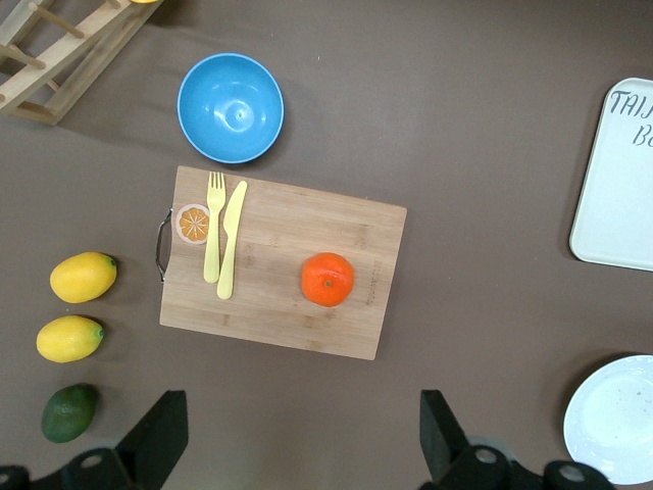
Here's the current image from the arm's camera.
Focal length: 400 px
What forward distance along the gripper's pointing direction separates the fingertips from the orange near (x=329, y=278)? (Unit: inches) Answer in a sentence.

To be level with the orange near (x=329, y=278), the gripper must still advance 14.3 in.

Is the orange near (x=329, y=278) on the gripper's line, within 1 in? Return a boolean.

true

